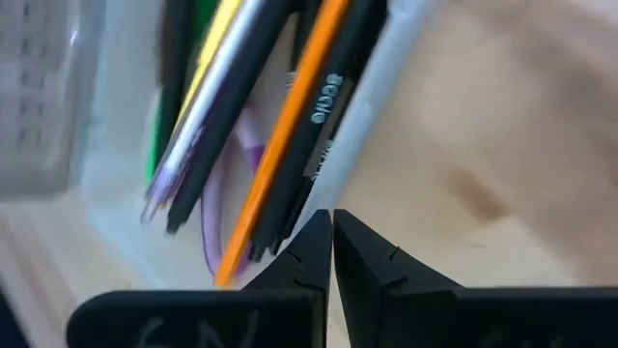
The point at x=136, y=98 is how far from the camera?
188 mm
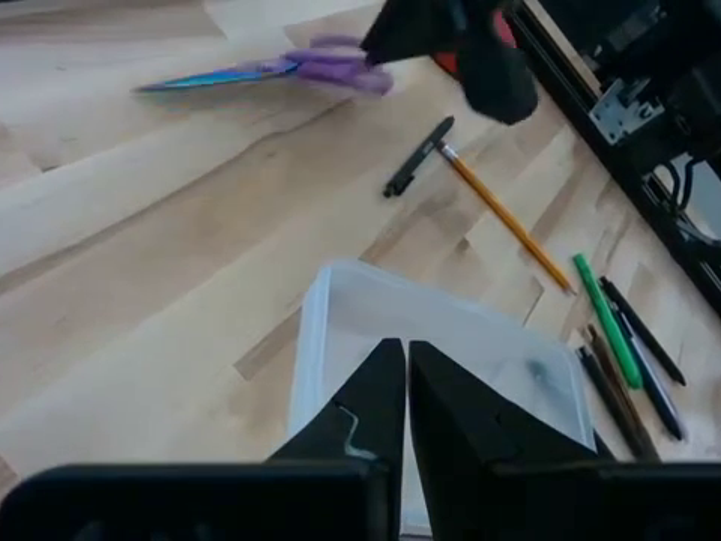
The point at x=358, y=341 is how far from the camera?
302 mm
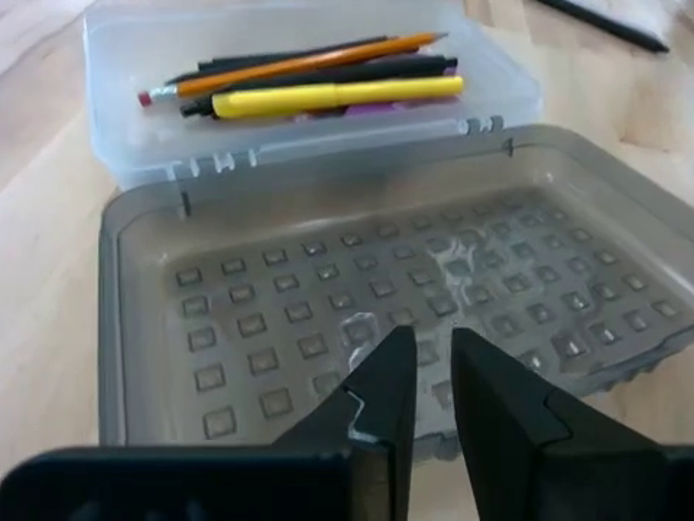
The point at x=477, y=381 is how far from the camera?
80 mm
